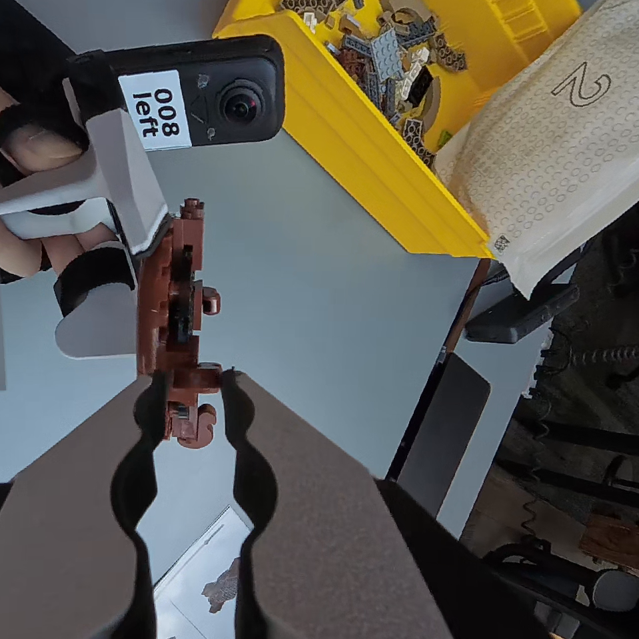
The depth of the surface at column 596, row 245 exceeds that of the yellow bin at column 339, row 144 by 78.5 in.
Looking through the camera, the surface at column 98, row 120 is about 7.2 in away.
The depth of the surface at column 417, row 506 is 3.6 in.
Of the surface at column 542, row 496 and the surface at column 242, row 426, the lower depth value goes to the surface at column 242, row 426.
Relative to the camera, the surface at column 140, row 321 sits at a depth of 6.1 in.
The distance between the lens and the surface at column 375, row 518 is 3.4 in.
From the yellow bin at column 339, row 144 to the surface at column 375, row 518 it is 16.5 in.
